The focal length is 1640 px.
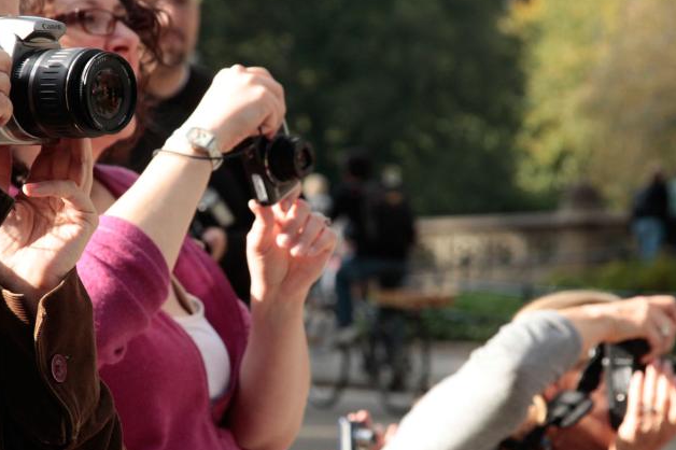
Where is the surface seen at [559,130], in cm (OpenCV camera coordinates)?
(613, -261, 4580)

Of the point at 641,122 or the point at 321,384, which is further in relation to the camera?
the point at 641,122

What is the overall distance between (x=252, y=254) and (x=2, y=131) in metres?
0.82

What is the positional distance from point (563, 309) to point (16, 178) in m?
1.77

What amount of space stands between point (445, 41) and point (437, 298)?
2989 cm

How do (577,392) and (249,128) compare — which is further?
(577,392)

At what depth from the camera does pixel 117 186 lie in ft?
8.03

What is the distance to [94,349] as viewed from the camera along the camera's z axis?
5.60 feet

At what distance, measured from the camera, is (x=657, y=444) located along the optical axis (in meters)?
3.14

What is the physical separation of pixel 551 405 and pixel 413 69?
3931cm

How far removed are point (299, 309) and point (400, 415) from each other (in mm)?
10723

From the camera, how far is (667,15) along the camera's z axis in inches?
1656

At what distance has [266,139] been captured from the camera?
2.32 m

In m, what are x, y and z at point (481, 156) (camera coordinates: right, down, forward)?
(3.96, -1.88, 45.44)

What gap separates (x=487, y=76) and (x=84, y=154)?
4333cm

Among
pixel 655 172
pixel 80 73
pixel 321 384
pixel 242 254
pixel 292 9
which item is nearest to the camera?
pixel 80 73

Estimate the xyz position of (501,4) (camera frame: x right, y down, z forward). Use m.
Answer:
(4.98, -6.72, 50.57)

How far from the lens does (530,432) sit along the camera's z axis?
3.29m

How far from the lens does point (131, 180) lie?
2512mm

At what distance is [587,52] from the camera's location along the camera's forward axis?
4662 centimetres

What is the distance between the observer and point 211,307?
2.50 meters

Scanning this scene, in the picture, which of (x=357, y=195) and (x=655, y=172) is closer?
(x=357, y=195)

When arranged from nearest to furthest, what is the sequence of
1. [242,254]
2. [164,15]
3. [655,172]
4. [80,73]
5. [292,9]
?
[80,73] < [164,15] < [242,254] < [655,172] < [292,9]
